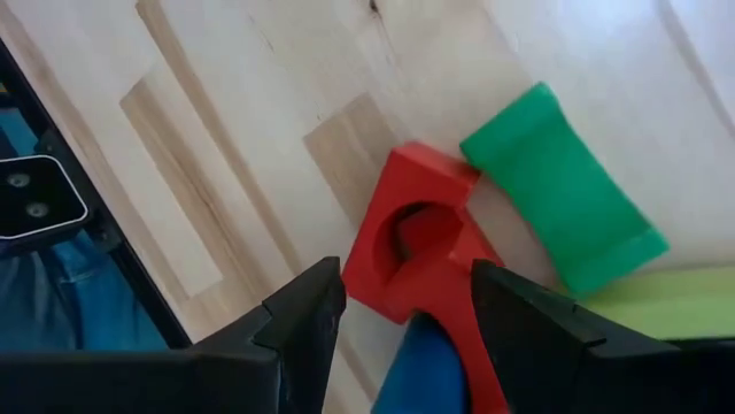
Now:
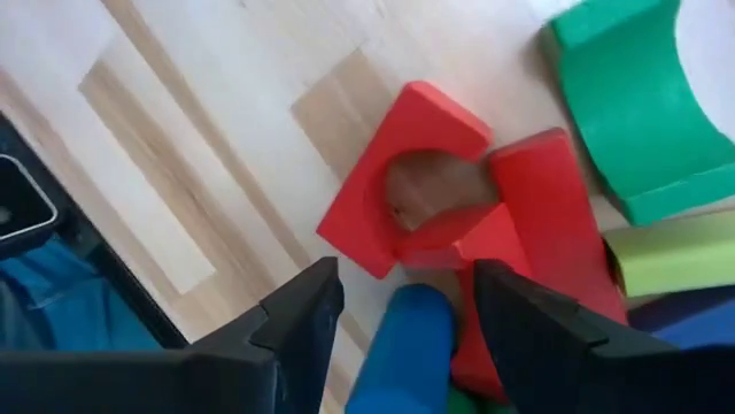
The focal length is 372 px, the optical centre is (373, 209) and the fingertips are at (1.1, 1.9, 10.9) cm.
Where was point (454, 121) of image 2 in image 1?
[444, 177]
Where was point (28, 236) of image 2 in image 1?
[59, 231]
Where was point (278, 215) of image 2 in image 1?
[286, 236]
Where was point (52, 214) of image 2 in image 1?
[83, 212]
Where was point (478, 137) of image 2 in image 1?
[465, 189]
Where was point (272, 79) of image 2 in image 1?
[290, 111]
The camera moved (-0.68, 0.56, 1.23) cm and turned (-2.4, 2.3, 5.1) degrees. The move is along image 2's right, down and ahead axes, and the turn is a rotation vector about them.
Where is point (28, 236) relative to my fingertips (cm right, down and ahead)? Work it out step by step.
Same point in image 1: (59, 231)
Lens distortion: small
Corrected for the turn = (59, 231) rotated by (2.4, -2.3, -5.1) degrees = (36, 245)
Disparity in y = 245 - 236 = 9 px, too small to triangulate
Depth ≈ 17.9 cm
Right of the camera ≈ -16.9 cm
Down from the camera ≈ 1.3 cm
Offset = (right, down, depth) - fingertips = (-16.9, 1.3, 17.9) - (1.1, 1.9, 10.9) = (-18.0, -0.6, 7.0) cm
Between the fingers? no
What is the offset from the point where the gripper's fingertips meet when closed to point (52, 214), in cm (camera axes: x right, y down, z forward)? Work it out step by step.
Same point in image 1: (83, 212)
Lens distortion: small
Corrected for the turn = (83, 212) rotated by (2.4, -2.3, -5.1) degrees = (59, 224)
Disparity in y = 224 - 214 = 10 px
Pixels from centre = 224 - 209 = 15 px
Depth = (focal length × move down - pixels from centre × move ahead) / disparity = (372 × 0.56 - 15 × 1.23) / 10 = (208.32 - 18.45) / 10 = 189.87 / 10 = 19.0 cm
Right of the camera ≈ -16.7 cm
Down from the camera ≈ 0.2 cm
Offset = (right, down, depth) - fingertips = (-16.7, 0.2, 19.0) - (1.1, 1.9, 10.9) = (-17.8, -1.7, 8.1) cm
Between the fingers? no
